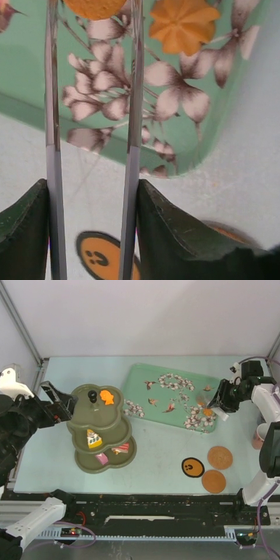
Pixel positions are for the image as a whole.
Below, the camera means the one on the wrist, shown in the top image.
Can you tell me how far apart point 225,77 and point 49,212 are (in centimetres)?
14.8

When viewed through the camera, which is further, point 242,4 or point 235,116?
point 235,116

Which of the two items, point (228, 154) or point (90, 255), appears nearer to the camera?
point (228, 154)

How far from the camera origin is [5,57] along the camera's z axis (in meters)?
0.28

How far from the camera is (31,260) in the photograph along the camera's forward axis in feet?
0.32

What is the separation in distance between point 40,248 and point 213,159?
0.548 feet

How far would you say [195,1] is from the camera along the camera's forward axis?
200 mm

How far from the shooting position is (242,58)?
0.19m

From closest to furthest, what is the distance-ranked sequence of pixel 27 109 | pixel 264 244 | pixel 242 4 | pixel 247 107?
pixel 242 4 < pixel 247 107 < pixel 264 244 < pixel 27 109

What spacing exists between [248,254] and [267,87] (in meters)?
0.19

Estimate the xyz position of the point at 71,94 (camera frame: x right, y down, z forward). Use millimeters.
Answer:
(-61, -40, 270)

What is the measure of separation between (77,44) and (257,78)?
134mm

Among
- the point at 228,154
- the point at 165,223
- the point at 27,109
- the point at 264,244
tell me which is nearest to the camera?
the point at 165,223

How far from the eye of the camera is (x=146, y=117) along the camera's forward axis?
9.90 inches

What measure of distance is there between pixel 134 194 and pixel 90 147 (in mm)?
147

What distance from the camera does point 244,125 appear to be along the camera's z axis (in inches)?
8.97

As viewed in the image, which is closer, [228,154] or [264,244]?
[228,154]

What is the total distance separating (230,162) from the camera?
245mm

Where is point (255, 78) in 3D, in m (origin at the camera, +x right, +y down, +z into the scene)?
(0.072, -0.039, 0.211)

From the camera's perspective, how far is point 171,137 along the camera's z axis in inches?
9.90

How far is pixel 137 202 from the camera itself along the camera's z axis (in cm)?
13.4

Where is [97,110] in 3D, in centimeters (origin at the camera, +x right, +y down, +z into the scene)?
(-3.7, -2.5, 26.7)

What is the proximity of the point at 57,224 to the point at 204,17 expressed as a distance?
0.15 m
